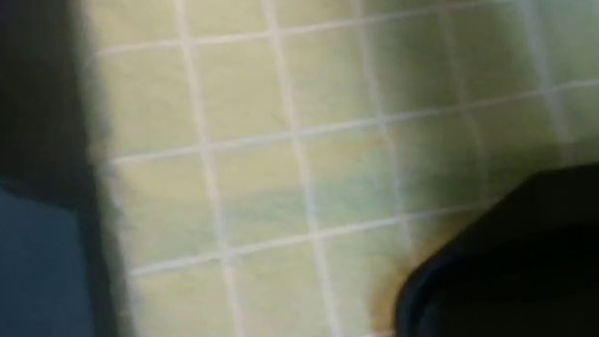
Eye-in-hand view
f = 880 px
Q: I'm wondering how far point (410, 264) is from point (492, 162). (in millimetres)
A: 55 mm.
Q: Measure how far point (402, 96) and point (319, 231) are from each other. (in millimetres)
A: 66 mm.
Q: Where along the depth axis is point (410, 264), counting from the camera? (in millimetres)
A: 340 mm.
